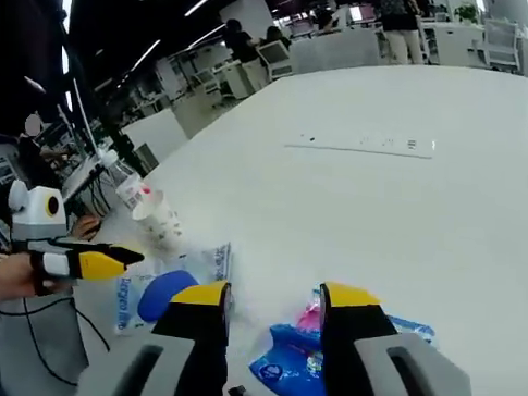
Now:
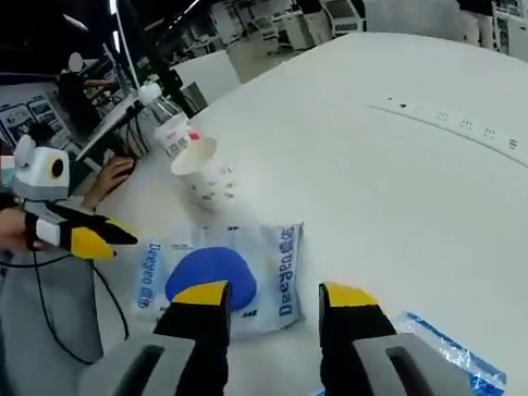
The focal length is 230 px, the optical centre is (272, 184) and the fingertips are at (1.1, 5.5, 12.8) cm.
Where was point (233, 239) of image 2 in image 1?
[184, 264]
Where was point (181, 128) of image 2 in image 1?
[136, 184]
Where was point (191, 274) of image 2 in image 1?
[157, 297]
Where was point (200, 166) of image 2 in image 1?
[154, 211]
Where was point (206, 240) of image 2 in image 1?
[165, 268]
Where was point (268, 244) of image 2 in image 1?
[208, 263]
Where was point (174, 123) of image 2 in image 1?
[130, 181]
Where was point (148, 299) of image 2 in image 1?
[125, 321]
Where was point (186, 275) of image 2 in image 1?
[153, 298]
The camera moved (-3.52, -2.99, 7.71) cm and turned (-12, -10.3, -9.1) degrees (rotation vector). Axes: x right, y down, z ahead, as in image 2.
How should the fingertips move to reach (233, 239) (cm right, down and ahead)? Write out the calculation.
Same point in image 1: (184, 264)
Lens distortion: too large to triangulate
Depth ≈ 24.1 cm
Right of the camera ≈ -4.3 cm
Down from the camera ≈ 6.0 cm
From the fingertips = (right, down, depth) - fingertips = (-4.3, 6.0, 24.1) - (1.1, 5.5, 12.8) = (-5.4, 0.5, 11.3) cm
Would the fingertips close on that exact spot? no
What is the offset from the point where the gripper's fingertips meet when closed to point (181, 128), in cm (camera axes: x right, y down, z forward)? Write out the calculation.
Same point in image 1: (136, 184)
Lens distortion: too large to triangulate
Depth ≈ 28.4 cm
Right of the camera ≈ -12.3 cm
Down from the camera ≈ -7.5 cm
From the fingertips = (right, down, depth) - fingertips = (-12.3, -7.5, 28.4) - (1.1, 5.5, 12.8) = (-13.4, -13.0, 15.6) cm
Would the fingertips close on that exact spot? no
